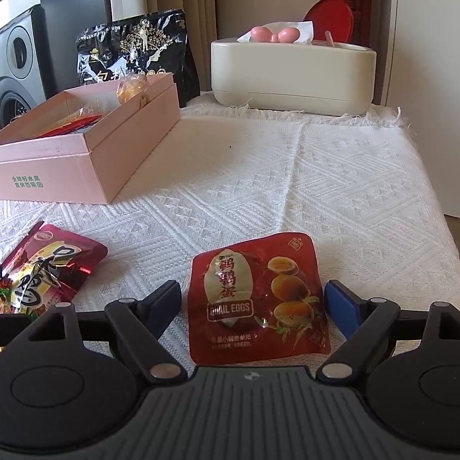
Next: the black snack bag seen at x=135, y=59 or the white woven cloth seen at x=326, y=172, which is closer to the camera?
The white woven cloth.
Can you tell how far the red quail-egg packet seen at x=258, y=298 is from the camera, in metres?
Around 0.128 m.
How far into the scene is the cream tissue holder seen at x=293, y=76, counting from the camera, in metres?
Around 0.355 m.
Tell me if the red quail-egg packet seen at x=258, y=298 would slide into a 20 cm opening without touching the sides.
Yes.
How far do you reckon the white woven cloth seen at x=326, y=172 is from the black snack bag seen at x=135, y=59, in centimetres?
Around 37.0 cm.
